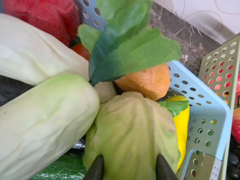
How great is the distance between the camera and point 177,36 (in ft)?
0.838

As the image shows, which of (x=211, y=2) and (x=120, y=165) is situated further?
(x=211, y=2)

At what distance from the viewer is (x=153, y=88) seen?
123 millimetres

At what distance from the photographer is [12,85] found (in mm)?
112

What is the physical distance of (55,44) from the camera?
0.107m

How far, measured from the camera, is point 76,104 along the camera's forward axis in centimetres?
7.7

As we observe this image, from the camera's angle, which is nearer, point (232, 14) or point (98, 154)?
point (98, 154)

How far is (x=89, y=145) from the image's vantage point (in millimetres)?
90

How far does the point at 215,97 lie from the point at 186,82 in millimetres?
40

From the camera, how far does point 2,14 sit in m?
0.098

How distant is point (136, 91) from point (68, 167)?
0.341 ft

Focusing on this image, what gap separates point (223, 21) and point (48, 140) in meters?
0.383

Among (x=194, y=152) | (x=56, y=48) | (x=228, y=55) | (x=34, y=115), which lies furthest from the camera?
(x=228, y=55)

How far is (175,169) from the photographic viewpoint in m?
0.087

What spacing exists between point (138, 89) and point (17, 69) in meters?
0.103

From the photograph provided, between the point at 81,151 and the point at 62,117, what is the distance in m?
0.084

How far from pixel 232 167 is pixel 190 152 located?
0.106 metres

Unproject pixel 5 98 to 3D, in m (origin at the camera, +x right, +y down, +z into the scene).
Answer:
(-0.098, 0.007, 0.108)

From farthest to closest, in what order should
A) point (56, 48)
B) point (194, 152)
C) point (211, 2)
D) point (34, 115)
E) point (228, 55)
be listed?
1. point (211, 2)
2. point (228, 55)
3. point (194, 152)
4. point (56, 48)
5. point (34, 115)

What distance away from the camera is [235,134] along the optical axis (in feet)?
0.590

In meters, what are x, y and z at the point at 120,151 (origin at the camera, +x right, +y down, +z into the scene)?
(0.001, 0.038, 0.075)

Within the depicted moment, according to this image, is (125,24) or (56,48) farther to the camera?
(56,48)

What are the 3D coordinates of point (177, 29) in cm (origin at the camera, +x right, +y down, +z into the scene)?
(12.9, -12.5, 25.9)
